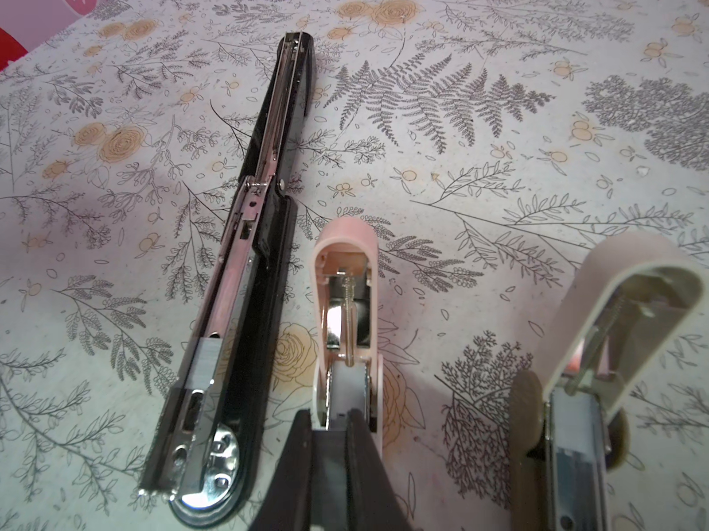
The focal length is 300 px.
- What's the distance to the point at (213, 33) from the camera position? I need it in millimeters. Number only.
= 290
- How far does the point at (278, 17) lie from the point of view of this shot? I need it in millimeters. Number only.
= 292
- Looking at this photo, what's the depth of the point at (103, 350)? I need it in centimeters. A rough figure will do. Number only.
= 15
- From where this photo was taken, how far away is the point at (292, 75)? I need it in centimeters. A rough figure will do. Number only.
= 20
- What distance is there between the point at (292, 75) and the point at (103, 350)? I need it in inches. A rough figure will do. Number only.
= 8
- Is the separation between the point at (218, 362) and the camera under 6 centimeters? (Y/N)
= N
